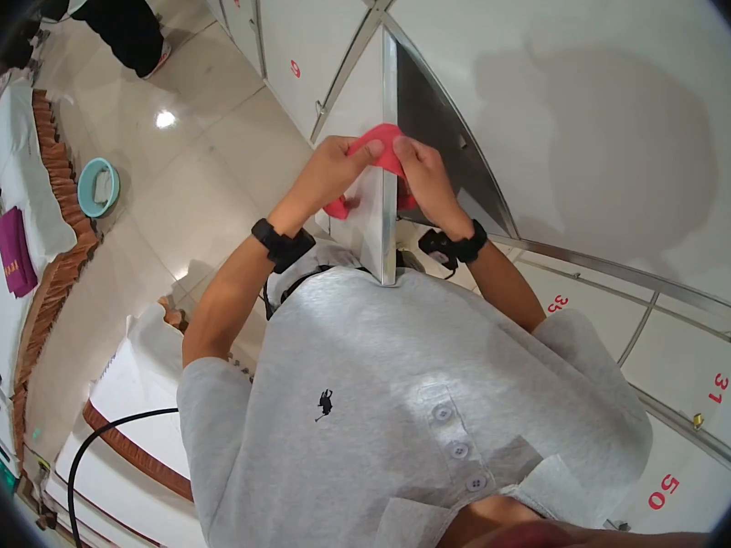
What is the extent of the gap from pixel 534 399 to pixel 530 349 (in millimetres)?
89

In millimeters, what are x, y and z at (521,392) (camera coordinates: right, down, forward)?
(131, 101, 195)

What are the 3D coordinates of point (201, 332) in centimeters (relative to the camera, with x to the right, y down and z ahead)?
(-20.6, 7.4, 30.4)

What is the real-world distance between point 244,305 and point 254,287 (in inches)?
1.08

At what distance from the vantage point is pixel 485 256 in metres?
0.354

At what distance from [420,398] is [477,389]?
0.159ft

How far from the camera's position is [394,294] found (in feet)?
1.141

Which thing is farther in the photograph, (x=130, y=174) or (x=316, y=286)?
(x=130, y=174)

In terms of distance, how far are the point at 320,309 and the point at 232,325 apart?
117 millimetres

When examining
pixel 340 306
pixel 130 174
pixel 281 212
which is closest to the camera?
pixel 281 212

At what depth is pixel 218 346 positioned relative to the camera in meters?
0.316

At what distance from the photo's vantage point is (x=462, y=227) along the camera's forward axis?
34.6 centimetres

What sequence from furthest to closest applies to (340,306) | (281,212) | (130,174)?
(130,174) > (340,306) > (281,212)

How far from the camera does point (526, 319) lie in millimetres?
362

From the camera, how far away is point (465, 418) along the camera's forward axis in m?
0.184

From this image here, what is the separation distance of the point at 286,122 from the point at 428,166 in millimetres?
1168

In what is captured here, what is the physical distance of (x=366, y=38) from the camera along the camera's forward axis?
0.321 meters

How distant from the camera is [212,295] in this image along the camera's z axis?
0.307 metres

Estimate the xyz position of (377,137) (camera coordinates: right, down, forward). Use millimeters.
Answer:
(13, -160, 303)

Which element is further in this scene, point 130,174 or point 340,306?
point 130,174

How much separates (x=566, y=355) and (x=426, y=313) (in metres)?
0.177

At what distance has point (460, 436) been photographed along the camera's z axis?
169 millimetres
